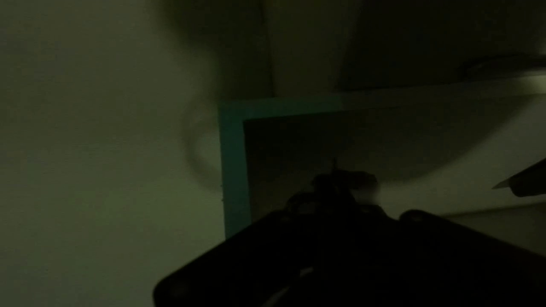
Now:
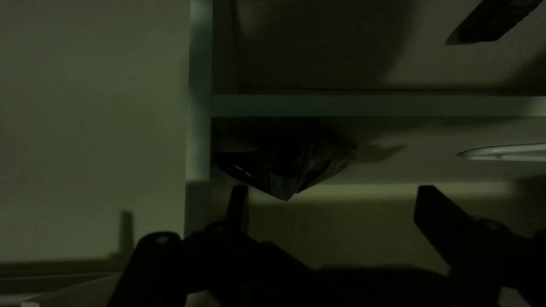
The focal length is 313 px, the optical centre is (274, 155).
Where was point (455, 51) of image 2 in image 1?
[502, 191]
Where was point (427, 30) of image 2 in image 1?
[472, 184]
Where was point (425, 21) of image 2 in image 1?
[472, 180]
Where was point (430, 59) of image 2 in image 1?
[473, 198]
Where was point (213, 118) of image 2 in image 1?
moved
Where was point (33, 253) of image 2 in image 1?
out of view
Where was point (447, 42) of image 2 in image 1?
[493, 187]
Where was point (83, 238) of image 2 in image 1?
out of view
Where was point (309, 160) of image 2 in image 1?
moved
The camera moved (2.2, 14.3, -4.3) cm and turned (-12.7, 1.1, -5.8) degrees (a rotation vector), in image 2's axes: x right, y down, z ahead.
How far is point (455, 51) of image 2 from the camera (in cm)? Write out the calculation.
Match in image 1: (502, 191)
Lens distortion: small
Without the rotation = (502, 191) rotated by (12.7, -1.1, 5.8) degrees = (490, 144)
Parallax in y = 144 - 51 = 93 px
Pixels from centre = 144 - 155 = -11 px
Depth = (focal length * move down - pixels from centre * move ahead) / parallax = (313 * 14.3 - (-11) * (-4.3)) / 93 = (4475.9 - 47.3) / 93 = 4428.6 / 93 = 47.6 cm
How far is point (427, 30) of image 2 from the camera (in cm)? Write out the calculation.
Match in image 1: (472, 184)
Lens distortion: small
Without the rotation = (472, 184) rotated by (12.7, -1.1, 5.8) degrees = (463, 134)
Parallax in y = 134 - 30 = 104 px
Pixels from centre = 134 - 155 = -21 px
Depth = (focal length * move down - pixels from centre * move ahead) / parallax = (313 * 14.3 - (-21) * (-4.3)) / 104 = (4475.9 - 90.3) / 104 = 4385.6 / 104 = 42.2 cm
